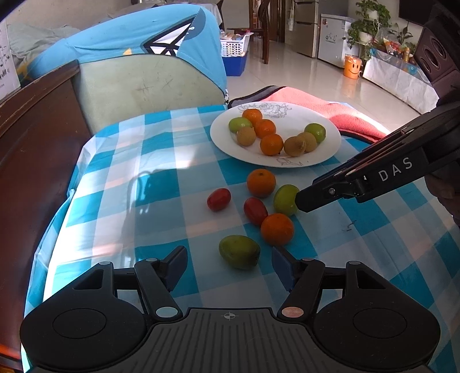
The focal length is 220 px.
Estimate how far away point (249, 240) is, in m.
0.18
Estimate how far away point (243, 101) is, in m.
0.42
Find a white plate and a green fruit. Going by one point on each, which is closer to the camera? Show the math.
White plate: pixel (291, 118), depth ≈ 35.4 cm
Green fruit: pixel (240, 251), depth ≈ 16.9 cm
Compare the depths: 16.9 < 35.4
Answer: green fruit
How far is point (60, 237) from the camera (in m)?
0.21
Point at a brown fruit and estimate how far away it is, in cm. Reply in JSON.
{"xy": [294, 145], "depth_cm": 25.9}
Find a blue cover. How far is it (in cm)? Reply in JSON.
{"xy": [184, 31], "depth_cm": 30.7}
